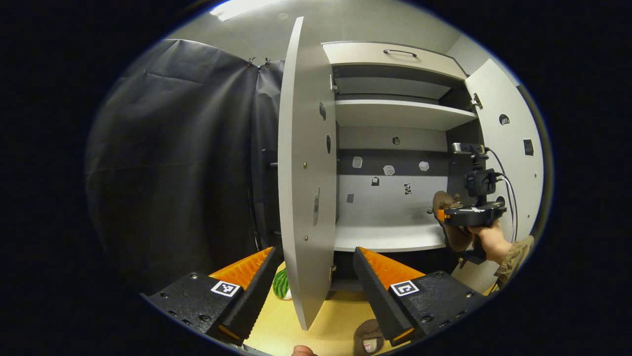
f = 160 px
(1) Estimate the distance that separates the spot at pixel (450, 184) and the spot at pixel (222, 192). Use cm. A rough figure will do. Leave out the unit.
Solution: 96
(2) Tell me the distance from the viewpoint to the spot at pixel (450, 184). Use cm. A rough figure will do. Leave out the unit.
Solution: 50
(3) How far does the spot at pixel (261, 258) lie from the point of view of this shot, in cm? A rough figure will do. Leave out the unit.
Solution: 12
